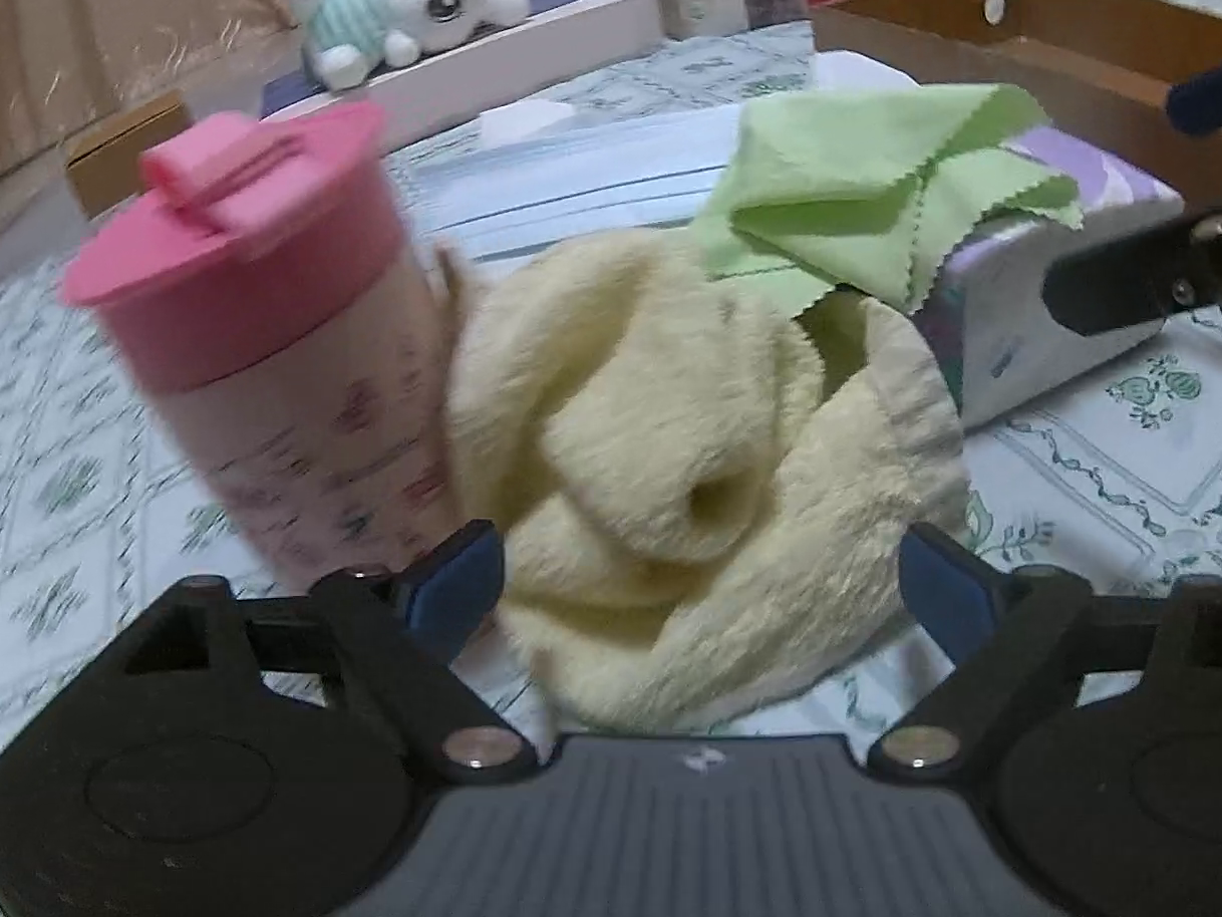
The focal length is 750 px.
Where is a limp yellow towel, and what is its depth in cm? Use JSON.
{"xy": [711, 479], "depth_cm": 16.0}
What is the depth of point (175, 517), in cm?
24.3
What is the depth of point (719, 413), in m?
0.157
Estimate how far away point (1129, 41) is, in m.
0.449
